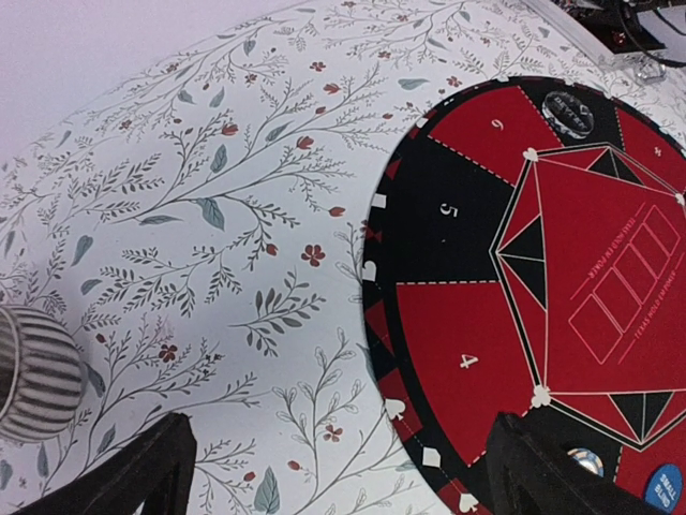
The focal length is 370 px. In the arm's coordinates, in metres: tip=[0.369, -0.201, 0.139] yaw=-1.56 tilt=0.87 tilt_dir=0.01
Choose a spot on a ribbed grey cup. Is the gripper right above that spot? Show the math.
Ribbed grey cup: pixel (41, 380)
Where the gripper would land: (342, 420)
Offset right in the image ≈ -0.188 m
Offset up in the image ≈ 0.005 m
Image right, in the arm's axes = (cos(yaw), sin(yaw)) = (cos(-1.56), sin(-1.56)) = (0.011, -1.000)
Image up, in the arm's axes = (-sin(yaw), cos(yaw)) = (1.000, 0.011)
Move = offset right × image right + offset up × image up = -0.188 × (0.011, -1.000) + 0.005 × (1.000, 0.011) = (0.003, 0.188) m
Goal = tip + move = (0.369, -0.201) + (0.003, 0.188) = (0.372, -0.013) m
Distance to move = √(0.003² + 0.188²) = 0.188 m
Lined up (within 0.02 m)? 0.188 ≥ 0.02, so no
